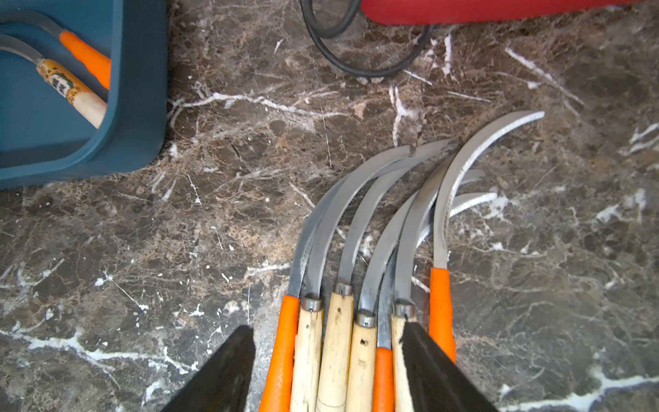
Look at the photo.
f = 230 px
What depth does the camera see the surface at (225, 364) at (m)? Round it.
0.07 m
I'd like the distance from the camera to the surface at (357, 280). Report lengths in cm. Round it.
22 cm
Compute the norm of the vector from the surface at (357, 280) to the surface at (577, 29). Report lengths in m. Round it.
0.30 m
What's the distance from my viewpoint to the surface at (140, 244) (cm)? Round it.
24 cm
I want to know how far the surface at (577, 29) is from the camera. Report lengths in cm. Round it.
22 cm
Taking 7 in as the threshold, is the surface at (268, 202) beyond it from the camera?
yes
